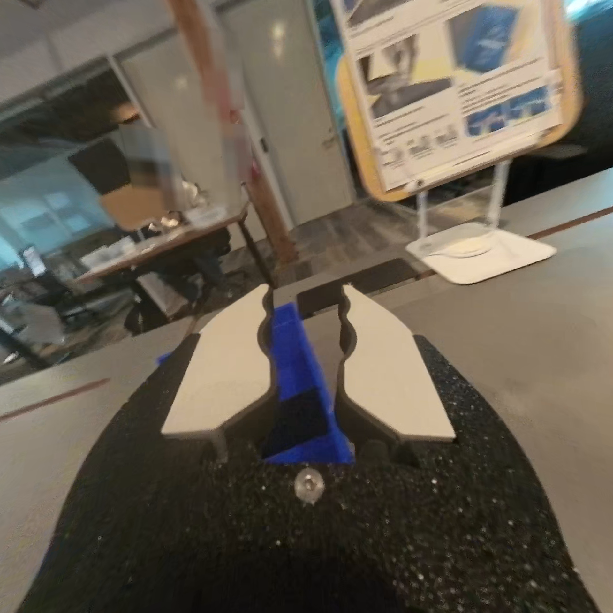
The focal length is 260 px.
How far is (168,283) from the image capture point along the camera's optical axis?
2109mm

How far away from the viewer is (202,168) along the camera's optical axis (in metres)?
3.33

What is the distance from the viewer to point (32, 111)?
2977 mm

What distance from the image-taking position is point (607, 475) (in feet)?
0.65

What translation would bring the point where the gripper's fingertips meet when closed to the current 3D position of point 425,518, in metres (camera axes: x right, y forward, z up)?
(0.020, -0.099, -0.047)

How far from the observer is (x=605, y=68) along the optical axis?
0.89 metres

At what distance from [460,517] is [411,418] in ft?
0.07

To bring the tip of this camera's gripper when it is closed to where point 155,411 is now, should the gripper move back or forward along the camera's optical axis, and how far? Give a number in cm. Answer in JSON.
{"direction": "back", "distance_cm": 7.7}

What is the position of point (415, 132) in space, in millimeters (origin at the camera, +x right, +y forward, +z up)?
(174, 409, 276)

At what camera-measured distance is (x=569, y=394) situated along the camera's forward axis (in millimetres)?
250

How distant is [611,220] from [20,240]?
5.64 metres

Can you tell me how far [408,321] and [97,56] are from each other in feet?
13.86

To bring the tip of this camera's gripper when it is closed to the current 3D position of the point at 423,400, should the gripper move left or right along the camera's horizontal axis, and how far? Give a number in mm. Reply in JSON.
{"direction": "right", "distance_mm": 32}

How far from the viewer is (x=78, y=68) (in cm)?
273.5

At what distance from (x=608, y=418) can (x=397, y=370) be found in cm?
28.8

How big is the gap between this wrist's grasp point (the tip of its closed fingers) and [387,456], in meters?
0.10

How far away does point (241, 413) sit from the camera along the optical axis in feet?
0.22

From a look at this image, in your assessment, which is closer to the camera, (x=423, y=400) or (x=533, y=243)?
(x=423, y=400)

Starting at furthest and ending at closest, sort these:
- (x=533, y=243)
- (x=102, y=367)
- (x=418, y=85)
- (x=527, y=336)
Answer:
(x=102, y=367) > (x=533, y=243) > (x=418, y=85) > (x=527, y=336)

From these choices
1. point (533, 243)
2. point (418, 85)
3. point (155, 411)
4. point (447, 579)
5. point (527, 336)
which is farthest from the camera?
point (533, 243)

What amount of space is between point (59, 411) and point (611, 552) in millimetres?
782

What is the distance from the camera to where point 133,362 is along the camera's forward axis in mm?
578

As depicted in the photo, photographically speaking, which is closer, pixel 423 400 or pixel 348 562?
pixel 348 562

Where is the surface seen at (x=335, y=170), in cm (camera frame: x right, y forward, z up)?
(40.3, 354.6, 187.7)

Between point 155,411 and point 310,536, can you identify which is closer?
point 310,536

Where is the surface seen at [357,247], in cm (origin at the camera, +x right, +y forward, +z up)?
(48.8, 245.0, 55.8)

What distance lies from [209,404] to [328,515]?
3.9 cm
